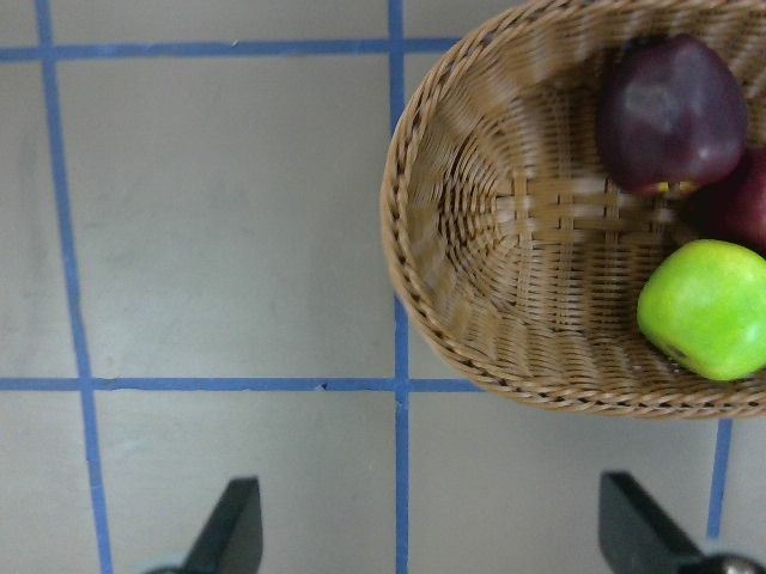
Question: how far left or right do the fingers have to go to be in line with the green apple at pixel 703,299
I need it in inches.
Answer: 6.7 to the right

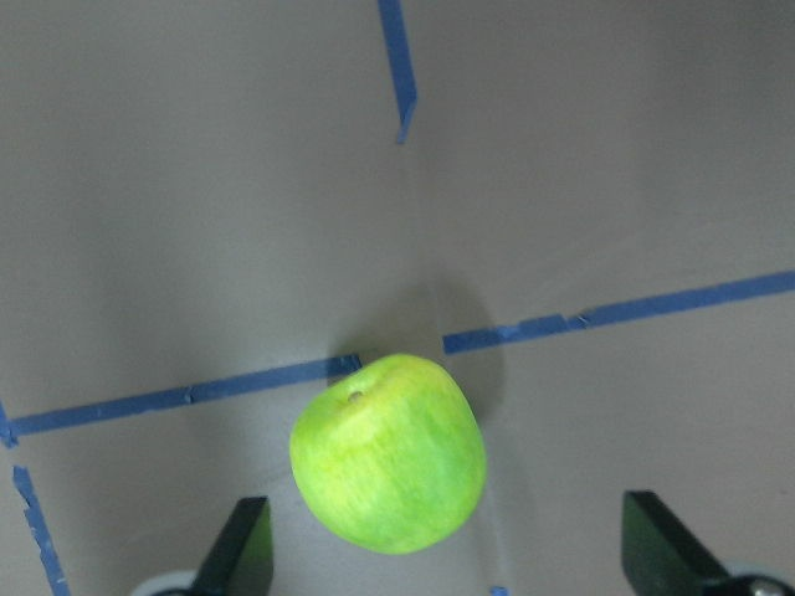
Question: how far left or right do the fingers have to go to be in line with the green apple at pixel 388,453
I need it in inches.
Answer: 0.7 to the left

